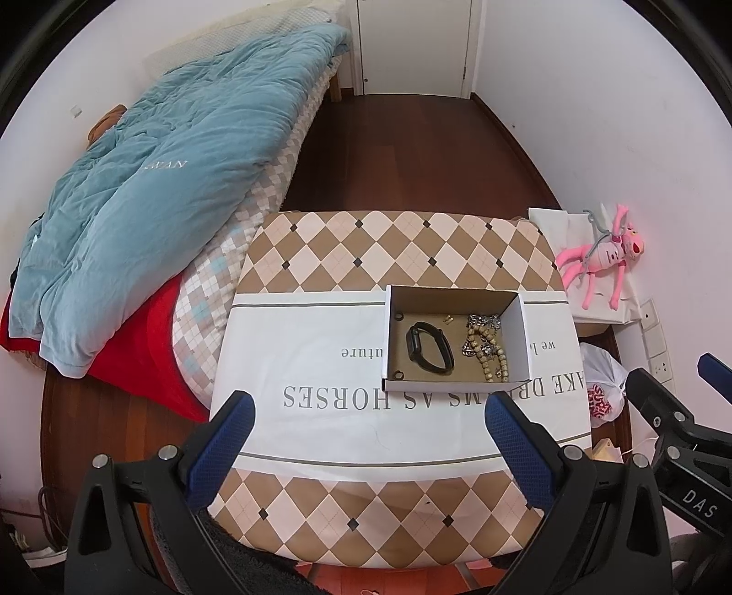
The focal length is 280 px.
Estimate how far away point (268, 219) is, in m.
0.507
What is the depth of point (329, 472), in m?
0.313
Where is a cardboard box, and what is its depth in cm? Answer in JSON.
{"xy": [428, 304], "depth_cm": 37.9}
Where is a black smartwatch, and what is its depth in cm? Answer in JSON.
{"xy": [420, 327], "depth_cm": 38.0}
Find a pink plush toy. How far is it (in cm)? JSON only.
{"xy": [595, 256], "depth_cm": 67.0}
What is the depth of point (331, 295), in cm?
42.5
